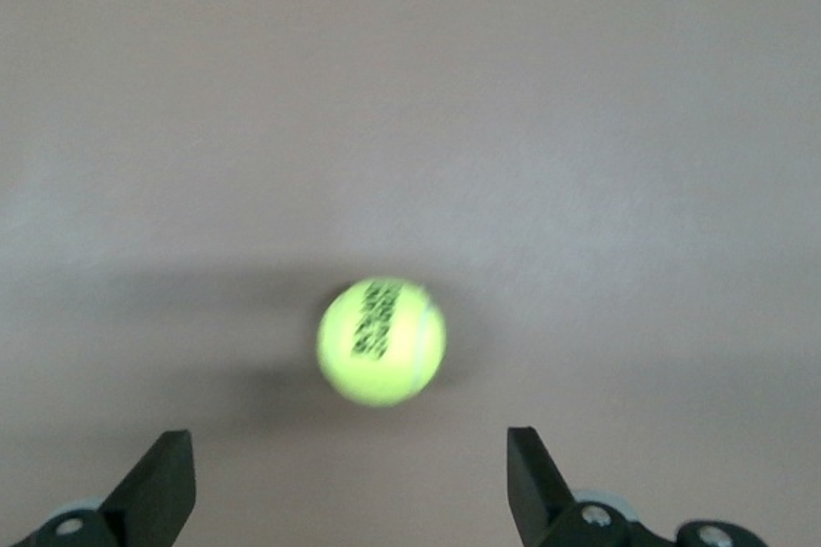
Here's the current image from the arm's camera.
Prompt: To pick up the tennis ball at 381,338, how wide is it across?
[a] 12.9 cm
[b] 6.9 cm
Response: b

